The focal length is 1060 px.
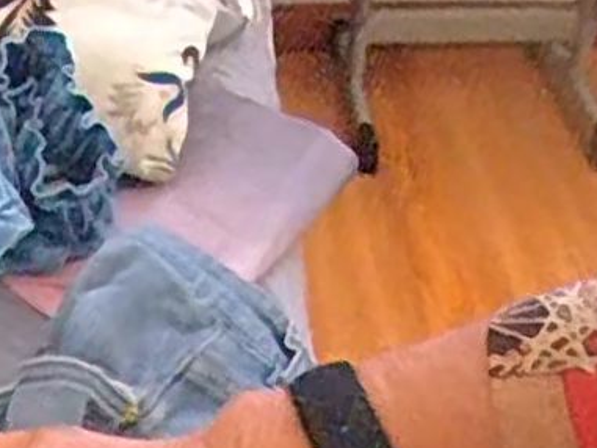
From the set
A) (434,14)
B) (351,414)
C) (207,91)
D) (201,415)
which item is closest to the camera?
(351,414)

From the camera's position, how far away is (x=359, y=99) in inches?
59.98

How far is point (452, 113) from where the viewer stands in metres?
1.445

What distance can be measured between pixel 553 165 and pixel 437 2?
291mm

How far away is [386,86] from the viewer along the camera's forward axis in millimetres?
1492

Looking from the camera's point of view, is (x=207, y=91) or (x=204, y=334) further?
(x=207, y=91)

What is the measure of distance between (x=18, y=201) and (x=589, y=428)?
0.300 metres

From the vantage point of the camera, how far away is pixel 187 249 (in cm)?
54.2

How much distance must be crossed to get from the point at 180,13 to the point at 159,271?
0.236 m

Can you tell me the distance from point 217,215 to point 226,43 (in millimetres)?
209

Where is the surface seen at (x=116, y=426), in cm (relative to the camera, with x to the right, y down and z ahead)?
(-7.7, 8.5, 45.7)

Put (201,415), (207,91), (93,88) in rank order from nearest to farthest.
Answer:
(201,415) < (93,88) < (207,91)

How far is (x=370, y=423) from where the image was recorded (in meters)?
0.356

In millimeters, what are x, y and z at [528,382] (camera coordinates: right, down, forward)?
(71, 49, 344)

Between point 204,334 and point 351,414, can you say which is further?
point 204,334

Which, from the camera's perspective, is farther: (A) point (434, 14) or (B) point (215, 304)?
(A) point (434, 14)

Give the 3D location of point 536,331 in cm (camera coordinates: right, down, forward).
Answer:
(7.5, 3.4, 35.0)

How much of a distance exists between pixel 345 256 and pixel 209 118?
557 mm

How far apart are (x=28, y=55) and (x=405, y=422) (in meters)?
0.320

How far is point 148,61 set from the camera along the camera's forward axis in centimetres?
64.7

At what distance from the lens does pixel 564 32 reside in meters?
1.589

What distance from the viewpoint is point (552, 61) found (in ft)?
4.801

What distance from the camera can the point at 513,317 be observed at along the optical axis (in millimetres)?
360
